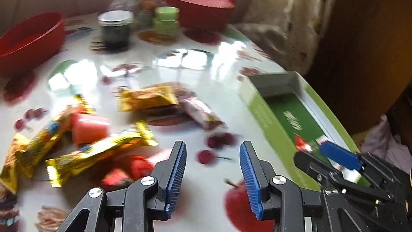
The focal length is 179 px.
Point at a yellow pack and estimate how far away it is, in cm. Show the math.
Location: (147, 97)
Endpoints: (146, 87), (147, 109)
Span in pixels = sqrt((147 - 146)^2 + (109 - 87)^2) = 22 px
Physical span ≈ 3.0 cm
Depth = focal length * physical span / span in pixels = 179 * 3.0 / 22 = 24.4 cm
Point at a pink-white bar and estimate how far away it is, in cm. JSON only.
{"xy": [204, 114], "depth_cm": 22.9}
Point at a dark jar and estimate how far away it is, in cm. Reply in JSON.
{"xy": [115, 28], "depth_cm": 29.8}
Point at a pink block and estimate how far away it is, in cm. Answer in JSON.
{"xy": [92, 128], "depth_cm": 16.1}
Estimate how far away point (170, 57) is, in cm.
33.4
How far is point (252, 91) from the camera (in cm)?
27.0
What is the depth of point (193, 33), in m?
0.434
